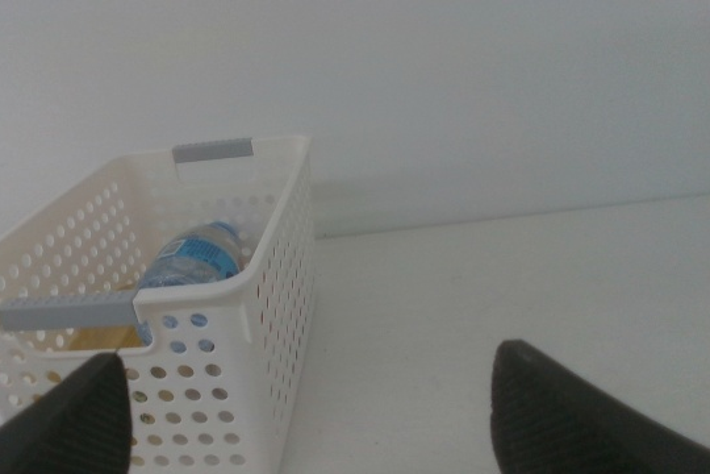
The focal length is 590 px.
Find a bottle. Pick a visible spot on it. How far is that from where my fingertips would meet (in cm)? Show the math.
Where the fingertips would meet: pixel (311, 392), depth ≈ 11.9 cm
Bottle: pixel (200, 258), depth ≈ 40.2 cm
Forward = object depth - fingertip depth = 40.2 - 11.9 = 28.3 cm
Right of the fingertips ≈ -6.5 cm
Down from the fingertips ≈ -1.7 cm
Total distance = sqrt(forward^2 + right^2 + down^2) = sqrt(28.3^2 + (-6.5)^2 + (-1.7)^2) = 29.1 cm
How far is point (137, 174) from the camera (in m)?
0.54
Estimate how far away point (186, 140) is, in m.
0.62
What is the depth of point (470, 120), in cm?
60.5
